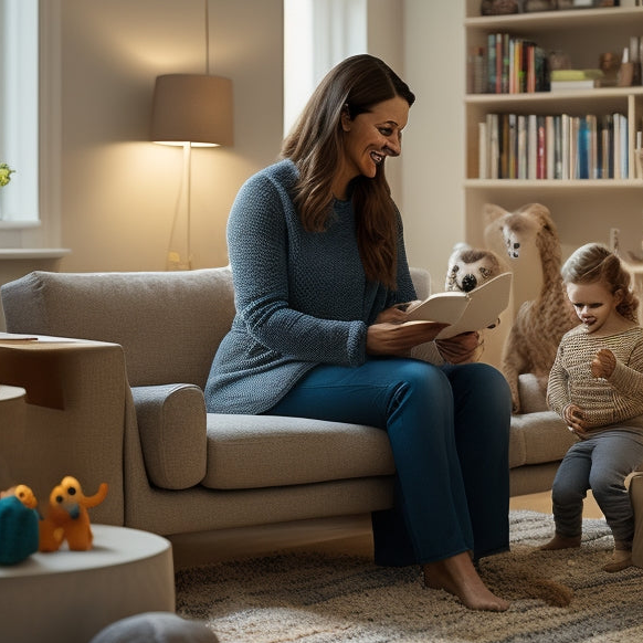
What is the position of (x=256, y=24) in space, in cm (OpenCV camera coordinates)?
(-24, -109, 515)

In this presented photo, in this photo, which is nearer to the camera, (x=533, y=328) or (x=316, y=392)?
(x=316, y=392)

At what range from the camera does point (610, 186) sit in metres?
5.50

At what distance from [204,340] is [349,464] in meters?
0.60

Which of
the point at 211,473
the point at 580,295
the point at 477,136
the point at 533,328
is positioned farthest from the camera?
the point at 477,136

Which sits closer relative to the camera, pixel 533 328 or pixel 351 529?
pixel 351 529

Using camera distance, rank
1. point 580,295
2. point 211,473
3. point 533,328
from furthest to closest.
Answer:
point 533,328
point 580,295
point 211,473

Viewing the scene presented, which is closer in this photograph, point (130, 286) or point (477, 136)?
point (130, 286)

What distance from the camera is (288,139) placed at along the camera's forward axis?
3.22 meters

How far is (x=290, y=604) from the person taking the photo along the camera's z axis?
2.82m

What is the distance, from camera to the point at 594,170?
5538 mm

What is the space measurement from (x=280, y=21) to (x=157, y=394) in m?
2.79

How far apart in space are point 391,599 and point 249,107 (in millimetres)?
2683

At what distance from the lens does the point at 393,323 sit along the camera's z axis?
10.3 feet

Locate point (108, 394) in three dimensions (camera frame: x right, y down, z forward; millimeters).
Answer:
(-406, 140, 2667)

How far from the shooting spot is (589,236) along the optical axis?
580cm

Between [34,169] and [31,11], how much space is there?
0.48 metres

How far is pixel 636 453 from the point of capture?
330 cm

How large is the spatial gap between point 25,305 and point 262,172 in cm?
61

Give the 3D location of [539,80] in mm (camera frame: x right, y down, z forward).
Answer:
(884, -978, 5690)

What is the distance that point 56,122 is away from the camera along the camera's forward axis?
4.35 meters

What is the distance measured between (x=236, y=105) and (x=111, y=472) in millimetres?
2623

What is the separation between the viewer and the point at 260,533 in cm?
297
